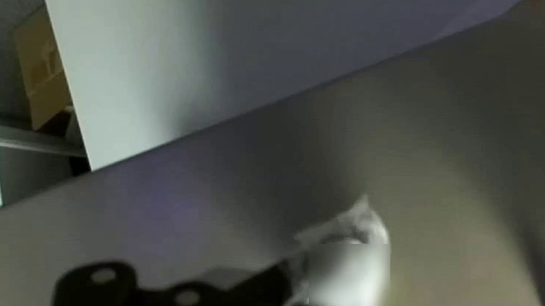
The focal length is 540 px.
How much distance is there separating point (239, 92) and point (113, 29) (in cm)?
22.3

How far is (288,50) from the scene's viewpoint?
1.709 ft

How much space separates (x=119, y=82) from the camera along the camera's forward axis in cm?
66.8

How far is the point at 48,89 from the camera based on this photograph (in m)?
1.21

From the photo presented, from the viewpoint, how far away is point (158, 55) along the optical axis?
630mm

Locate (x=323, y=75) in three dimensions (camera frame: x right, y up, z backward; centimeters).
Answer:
(4.7, 7.1, -49.5)

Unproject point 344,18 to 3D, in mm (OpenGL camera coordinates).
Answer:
(65, 122, -486)

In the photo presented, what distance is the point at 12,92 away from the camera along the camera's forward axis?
1372mm

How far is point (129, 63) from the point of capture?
66.1cm

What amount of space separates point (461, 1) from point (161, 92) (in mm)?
341

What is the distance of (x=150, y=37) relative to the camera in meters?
0.64

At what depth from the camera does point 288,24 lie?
0.52 meters

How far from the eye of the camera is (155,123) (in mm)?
619

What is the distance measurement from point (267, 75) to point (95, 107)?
255 millimetres

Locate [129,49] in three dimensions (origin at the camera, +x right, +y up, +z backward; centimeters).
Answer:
(-16.2, 12.0, -66.4)

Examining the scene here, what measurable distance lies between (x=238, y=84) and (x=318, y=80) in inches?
3.67
